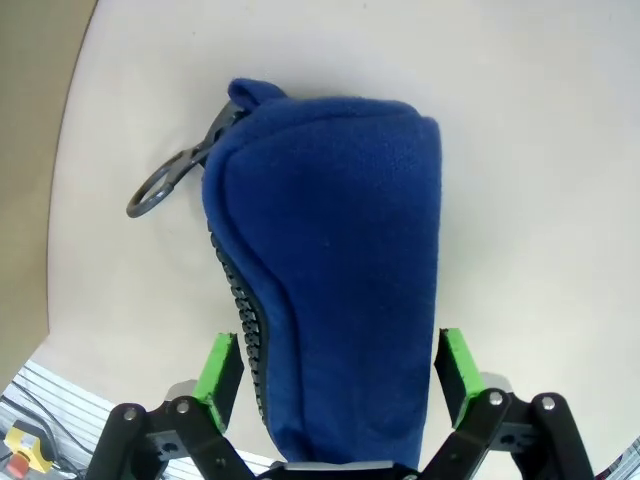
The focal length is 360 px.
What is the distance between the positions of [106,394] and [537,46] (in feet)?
1.15

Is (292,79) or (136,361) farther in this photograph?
(136,361)

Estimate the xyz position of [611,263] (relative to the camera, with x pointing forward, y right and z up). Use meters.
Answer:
(0.189, 0.200, -0.012)

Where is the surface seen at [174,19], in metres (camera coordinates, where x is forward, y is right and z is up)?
(0.132, -0.067, 0.104)

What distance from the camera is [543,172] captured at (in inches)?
6.51

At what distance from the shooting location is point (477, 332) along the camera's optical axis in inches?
7.90

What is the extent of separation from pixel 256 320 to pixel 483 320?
136mm

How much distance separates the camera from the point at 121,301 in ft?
0.61

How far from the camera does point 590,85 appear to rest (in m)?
0.15

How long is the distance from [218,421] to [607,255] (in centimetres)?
24.6

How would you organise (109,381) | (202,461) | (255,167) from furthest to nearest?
(109,381), (255,167), (202,461)

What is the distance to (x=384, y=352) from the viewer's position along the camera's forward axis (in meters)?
0.14

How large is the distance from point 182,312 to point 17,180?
0.11 metres

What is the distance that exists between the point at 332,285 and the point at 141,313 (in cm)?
12.5

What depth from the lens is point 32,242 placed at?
152 millimetres

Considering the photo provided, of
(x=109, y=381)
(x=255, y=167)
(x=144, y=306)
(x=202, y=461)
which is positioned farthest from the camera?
(x=109, y=381)

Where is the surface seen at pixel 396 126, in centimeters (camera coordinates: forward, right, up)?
(10.6, 2.4, 3.7)

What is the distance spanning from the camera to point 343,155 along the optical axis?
10.9cm

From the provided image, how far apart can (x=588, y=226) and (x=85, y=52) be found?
11.73 inches

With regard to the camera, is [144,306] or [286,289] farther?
[144,306]

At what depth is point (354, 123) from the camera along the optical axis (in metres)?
0.11

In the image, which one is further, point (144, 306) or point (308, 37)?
point (144, 306)

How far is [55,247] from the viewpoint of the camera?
171mm
